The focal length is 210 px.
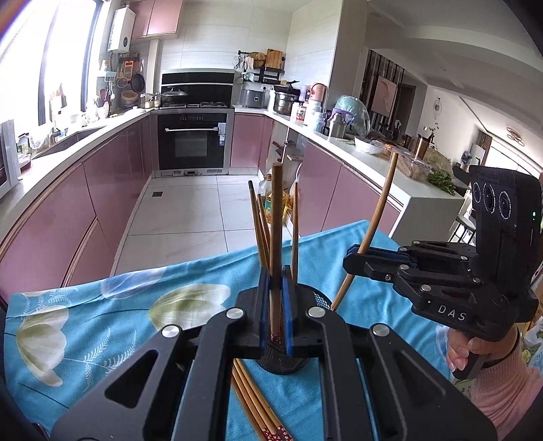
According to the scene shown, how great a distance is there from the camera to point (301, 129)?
1.32m

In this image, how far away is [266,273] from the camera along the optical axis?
11.4 centimetres

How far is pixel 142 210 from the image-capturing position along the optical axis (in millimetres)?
1607

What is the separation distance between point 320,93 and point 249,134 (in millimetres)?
974

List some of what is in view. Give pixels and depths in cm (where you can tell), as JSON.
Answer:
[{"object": "blue floral cloth", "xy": [101, 326]}, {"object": "upright wooden chopstick", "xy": [276, 221], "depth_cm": 10.8}, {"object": "slanted chopstick", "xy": [378, 217]}, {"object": "tiled floor", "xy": [190, 211], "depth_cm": 172.6}, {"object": "black mesh holder", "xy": [283, 364]}]

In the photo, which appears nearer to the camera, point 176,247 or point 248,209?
point 176,247

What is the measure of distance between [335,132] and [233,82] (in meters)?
1.71

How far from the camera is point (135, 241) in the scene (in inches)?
51.07

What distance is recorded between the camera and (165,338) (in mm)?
60

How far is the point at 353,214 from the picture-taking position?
0.90m

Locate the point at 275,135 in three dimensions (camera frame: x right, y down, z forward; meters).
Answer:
(0.014, -0.823, 1.953)

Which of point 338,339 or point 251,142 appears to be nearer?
point 338,339

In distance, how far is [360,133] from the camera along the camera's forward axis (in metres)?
1.46

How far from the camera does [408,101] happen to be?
3157mm

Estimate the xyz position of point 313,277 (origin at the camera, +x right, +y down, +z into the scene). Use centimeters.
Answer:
(7.2, 10.8, 37.1)

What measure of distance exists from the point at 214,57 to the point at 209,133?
110.0 cm

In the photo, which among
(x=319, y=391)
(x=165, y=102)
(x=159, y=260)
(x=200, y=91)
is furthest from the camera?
(x=200, y=91)

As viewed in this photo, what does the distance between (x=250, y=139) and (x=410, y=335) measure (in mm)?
2308
